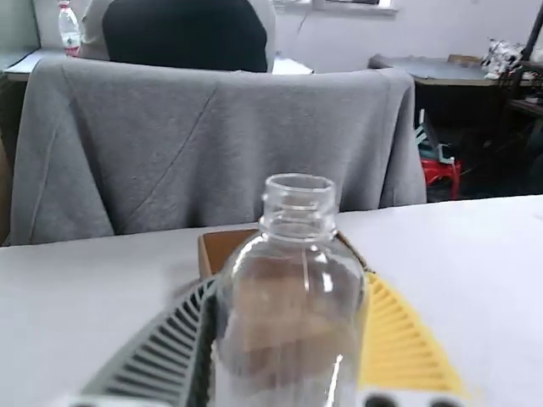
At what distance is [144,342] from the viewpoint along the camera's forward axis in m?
0.089

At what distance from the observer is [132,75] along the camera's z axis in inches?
17.93

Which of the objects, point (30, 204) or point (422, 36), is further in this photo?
point (422, 36)

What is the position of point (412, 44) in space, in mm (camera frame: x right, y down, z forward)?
(847, -971, 2331)

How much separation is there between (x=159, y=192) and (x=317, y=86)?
26.2 centimetres

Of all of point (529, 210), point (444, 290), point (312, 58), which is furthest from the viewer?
point (312, 58)

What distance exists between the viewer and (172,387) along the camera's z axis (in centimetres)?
8.0

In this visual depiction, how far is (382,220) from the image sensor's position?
580mm

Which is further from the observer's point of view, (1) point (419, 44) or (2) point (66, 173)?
(1) point (419, 44)

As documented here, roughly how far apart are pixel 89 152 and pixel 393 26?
7.293 ft

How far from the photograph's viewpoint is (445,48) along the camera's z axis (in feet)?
7.842

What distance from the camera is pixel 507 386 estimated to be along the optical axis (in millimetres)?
338

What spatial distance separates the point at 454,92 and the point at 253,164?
1769mm

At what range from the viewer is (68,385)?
320mm

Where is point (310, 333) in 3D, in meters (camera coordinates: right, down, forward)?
(0.010, 0.035, 0.102)

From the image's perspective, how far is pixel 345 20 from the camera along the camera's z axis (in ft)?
7.184

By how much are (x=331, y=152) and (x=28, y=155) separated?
40.0 cm

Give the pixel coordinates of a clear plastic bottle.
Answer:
[288, 292]
